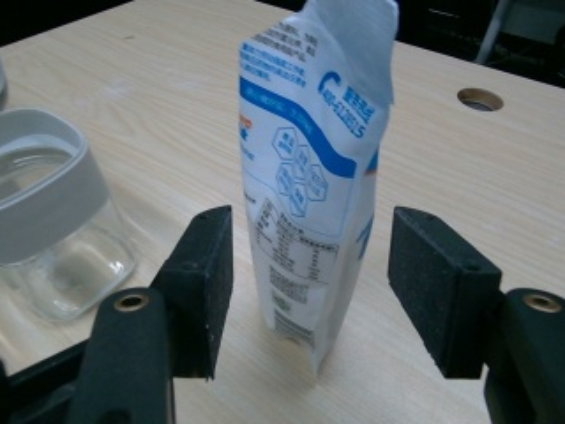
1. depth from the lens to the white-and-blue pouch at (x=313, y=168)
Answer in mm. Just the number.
127
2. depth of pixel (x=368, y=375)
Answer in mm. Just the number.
221
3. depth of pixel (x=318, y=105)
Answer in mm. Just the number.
126
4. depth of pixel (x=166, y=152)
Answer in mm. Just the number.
354
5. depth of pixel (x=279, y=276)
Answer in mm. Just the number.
173
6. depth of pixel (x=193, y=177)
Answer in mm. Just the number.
332
